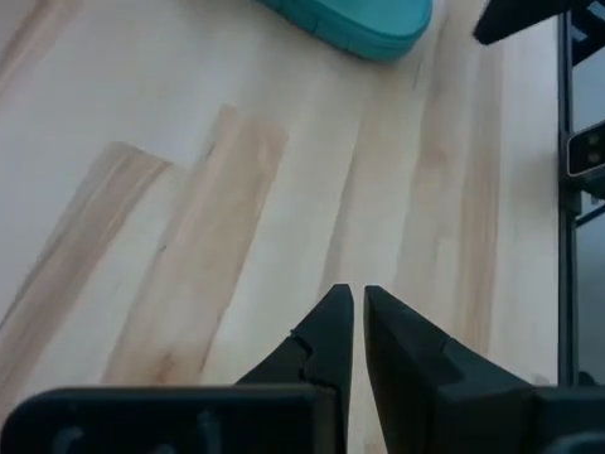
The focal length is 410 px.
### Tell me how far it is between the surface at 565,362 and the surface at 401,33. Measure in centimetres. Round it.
26 centimetres.

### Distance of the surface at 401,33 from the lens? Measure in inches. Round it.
11 inches.

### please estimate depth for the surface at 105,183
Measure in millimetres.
202 millimetres.

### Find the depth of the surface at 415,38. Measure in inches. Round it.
11 inches.

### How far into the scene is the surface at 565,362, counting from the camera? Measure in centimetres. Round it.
28 centimetres.

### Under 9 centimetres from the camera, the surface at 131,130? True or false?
False.

